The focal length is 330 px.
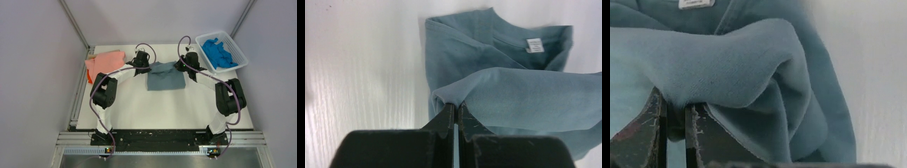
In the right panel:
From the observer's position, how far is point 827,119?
0.223m

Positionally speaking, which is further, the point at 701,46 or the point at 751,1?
the point at 751,1

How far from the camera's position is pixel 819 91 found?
223 millimetres

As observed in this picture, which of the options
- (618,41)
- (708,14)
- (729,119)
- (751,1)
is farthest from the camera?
(708,14)

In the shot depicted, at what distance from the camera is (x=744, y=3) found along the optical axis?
22.0 centimetres

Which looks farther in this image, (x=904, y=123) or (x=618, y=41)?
(x=904, y=123)

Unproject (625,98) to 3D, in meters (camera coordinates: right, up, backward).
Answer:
(-0.068, -0.008, -0.162)

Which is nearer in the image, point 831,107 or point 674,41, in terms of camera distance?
point 674,41

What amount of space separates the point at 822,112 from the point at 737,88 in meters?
0.103

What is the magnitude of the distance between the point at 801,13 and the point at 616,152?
0.170m

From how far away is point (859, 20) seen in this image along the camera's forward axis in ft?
0.736

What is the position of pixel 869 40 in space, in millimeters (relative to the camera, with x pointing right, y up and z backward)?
(67, 28, -223)

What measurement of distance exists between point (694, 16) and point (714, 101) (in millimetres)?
132

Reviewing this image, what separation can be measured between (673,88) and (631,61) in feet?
0.122

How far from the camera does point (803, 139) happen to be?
210mm

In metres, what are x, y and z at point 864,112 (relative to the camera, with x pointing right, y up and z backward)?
(0.063, -0.016, -0.224)

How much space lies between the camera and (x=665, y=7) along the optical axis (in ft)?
0.824

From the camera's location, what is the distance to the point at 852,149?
22.1 cm

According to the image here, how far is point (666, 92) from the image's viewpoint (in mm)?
126

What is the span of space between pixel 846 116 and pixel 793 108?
0.059 metres

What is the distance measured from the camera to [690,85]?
0.127 meters

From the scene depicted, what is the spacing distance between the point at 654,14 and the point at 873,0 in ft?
0.515

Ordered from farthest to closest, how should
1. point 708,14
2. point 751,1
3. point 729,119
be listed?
point 708,14, point 751,1, point 729,119
